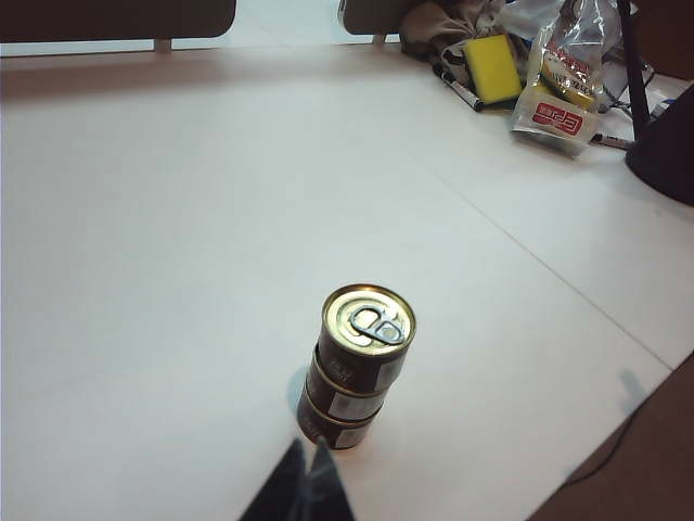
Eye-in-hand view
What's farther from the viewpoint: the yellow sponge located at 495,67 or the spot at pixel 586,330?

The yellow sponge located at 495,67.

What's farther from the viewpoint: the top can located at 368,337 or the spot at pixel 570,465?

The spot at pixel 570,465.

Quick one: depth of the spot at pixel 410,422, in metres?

About 0.358 m.

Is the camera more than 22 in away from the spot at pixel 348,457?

No.

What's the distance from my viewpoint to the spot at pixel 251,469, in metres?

About 0.307 m.

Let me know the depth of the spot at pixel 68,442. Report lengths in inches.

About 11.6 in.

